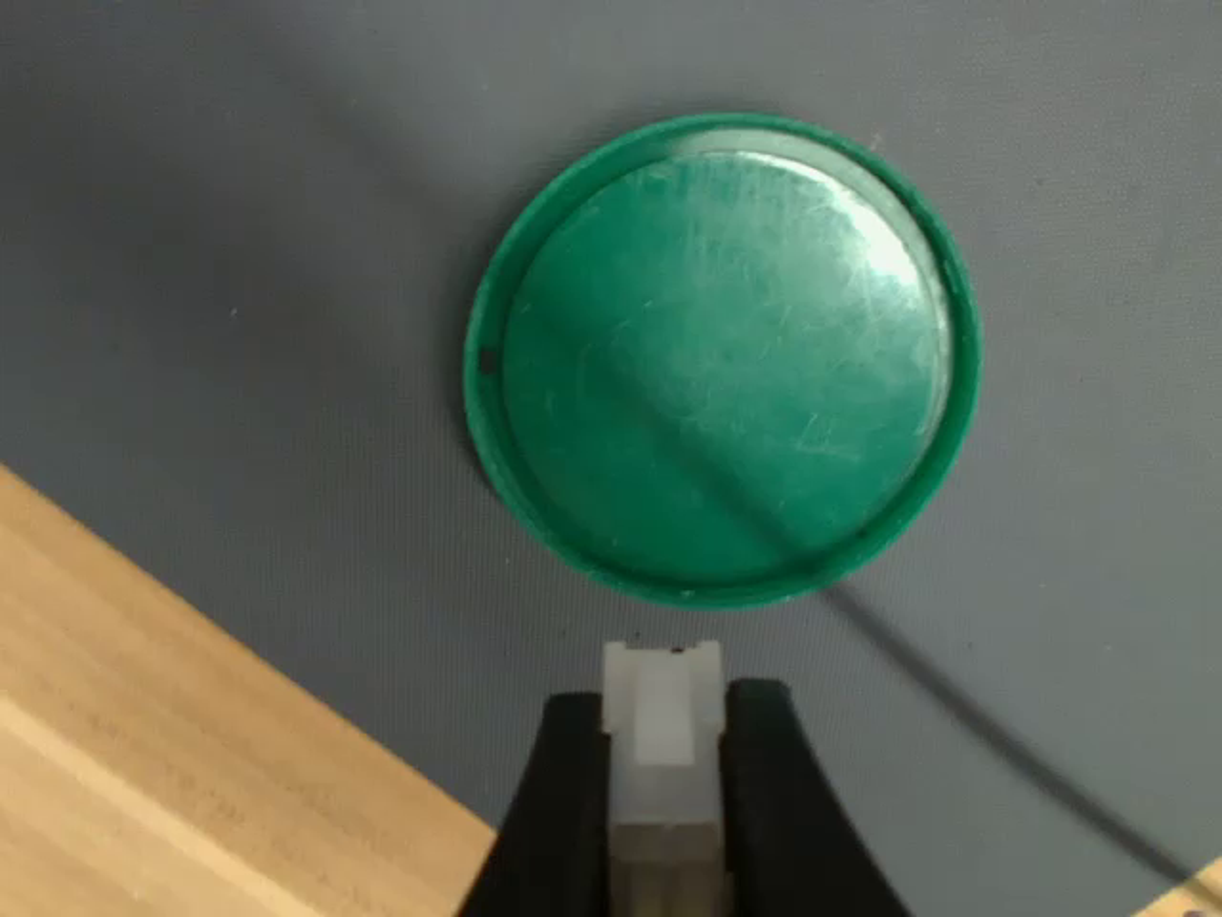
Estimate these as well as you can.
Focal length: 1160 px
<question>will need to grip the green lid at [724, 356], how wide is it</question>
<answer>8.6 cm.</answer>
<question>Between the grey mat at [251, 287] and the green lid at [724, 356], what's the distance?</question>
<answer>8.0 cm.</answer>
<question>How far back from the lens is the grey mat at [251, 287]?</question>
<answer>19.4 cm.</answer>
<question>So how far away from us is the green lid at [724, 356] in this picture?</question>
<answer>19.5 cm.</answer>
